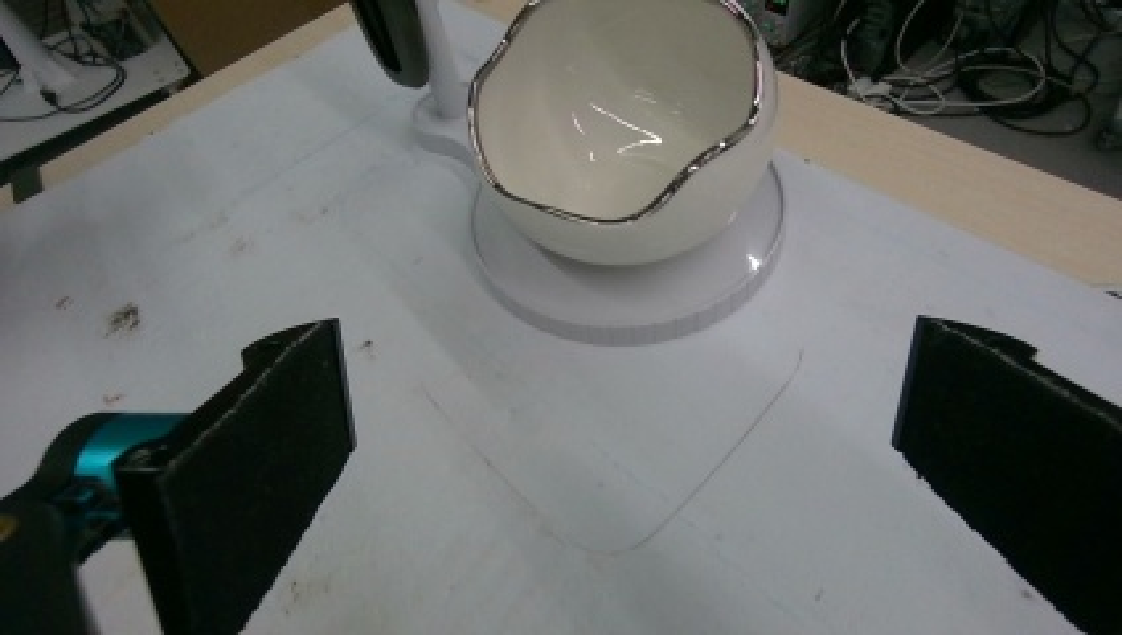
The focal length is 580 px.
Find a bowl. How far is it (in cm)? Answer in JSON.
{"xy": [620, 99], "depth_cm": 29.8}
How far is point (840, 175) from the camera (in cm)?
31.7
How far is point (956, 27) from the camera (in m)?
1.362
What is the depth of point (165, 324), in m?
0.322
